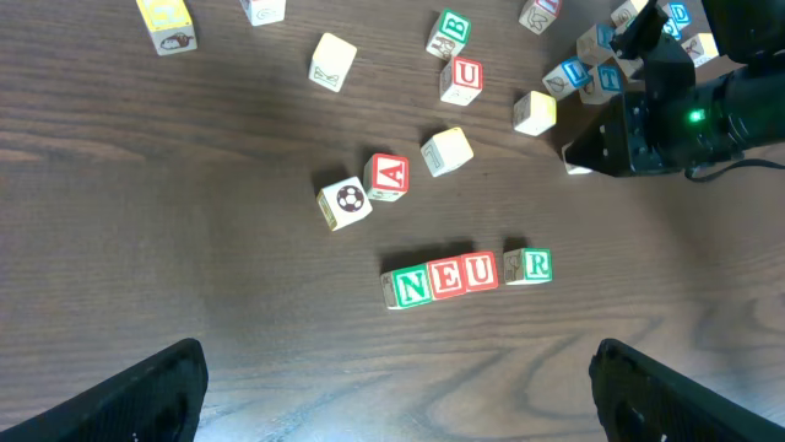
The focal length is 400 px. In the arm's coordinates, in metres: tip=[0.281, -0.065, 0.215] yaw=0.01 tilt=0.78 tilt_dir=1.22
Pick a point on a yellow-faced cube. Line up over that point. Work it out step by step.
Yellow-faced cube: pixel (535, 108)
Going straight down, the gripper lands at: (294, 338)
Gap right in the image ≈ 0.207 m
Gap up in the image ≈ 0.214 m
Image right, in the arm's axes = (cos(yaw), sin(yaw)) = (cos(0.01), sin(0.01)) = (1.000, 0.010)
Image up, in the arm's axes = (-sin(yaw), cos(yaw)) = (-0.010, 1.000)
Move = gap right × image right + gap up × image up = 0.207 × (1.000, 0.010) + 0.214 × (-0.010, 1.000) = (0.205, 0.216) m
New position = tip + move = (0.281, -0.065) + (0.205, 0.216) = (0.486, 0.151) m
Length of the move = √(0.205² + 0.216²) = 0.298 m
Lined up before moving (within 0.02 m)? 0.298 ≥ 0.02, so no
